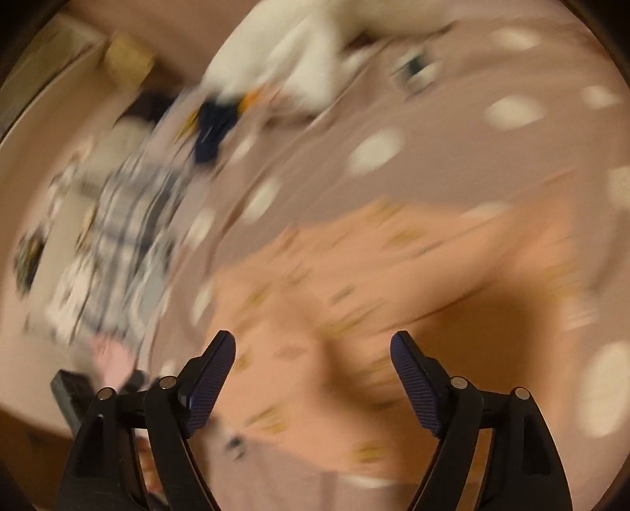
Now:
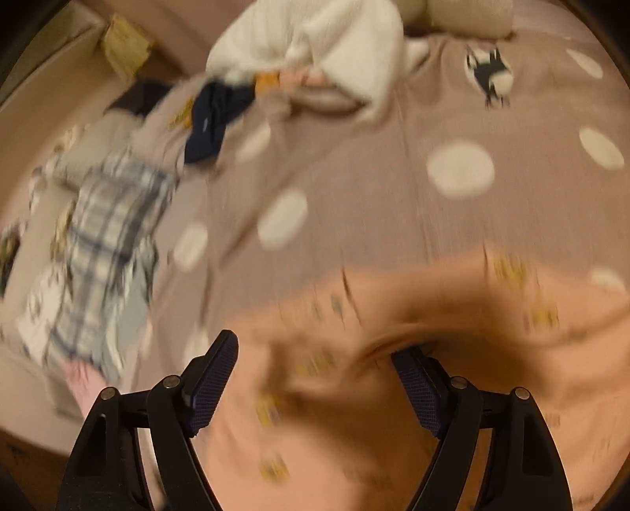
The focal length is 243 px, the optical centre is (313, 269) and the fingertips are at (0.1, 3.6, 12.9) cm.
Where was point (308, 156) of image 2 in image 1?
[277, 156]
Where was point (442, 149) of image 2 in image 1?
[362, 143]
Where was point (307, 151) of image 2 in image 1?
[277, 153]
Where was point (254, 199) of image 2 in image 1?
[241, 192]
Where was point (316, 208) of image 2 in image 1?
[280, 194]
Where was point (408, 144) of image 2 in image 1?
[340, 142]
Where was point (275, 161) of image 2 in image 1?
[256, 162]
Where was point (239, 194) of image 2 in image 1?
[230, 189]
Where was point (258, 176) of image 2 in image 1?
[244, 174]
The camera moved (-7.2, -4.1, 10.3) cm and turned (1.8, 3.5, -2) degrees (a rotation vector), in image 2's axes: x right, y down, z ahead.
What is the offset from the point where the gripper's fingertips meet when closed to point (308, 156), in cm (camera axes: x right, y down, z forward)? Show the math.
Match in image 1: (277, 156)
Lens distortion: too large to triangulate
Depth ~ 28.5 cm
Right of the camera ~ -0.7 cm
Down from the camera ~ -14.4 cm
From the fingertips = (right, down, depth) - fingertips = (-0.7, -14.4, 28.5) - (0.1, 3.6, 12.9) = (-0.8, -18.0, 15.6) cm
Between the fingers? no
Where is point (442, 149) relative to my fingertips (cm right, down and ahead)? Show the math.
Match in image 1: (362, 143)
Lens distortion: too large to triangulate
Depth ~ 19.3 cm
Right of the camera ~ 12.6 cm
Down from the camera ~ -11.8 cm
From the fingertips = (right, down, depth) - fingertips = (12.6, -11.8, 19.3) - (0.1, 3.6, 12.9) = (12.5, -15.4, 6.4) cm
Between the fingers? no
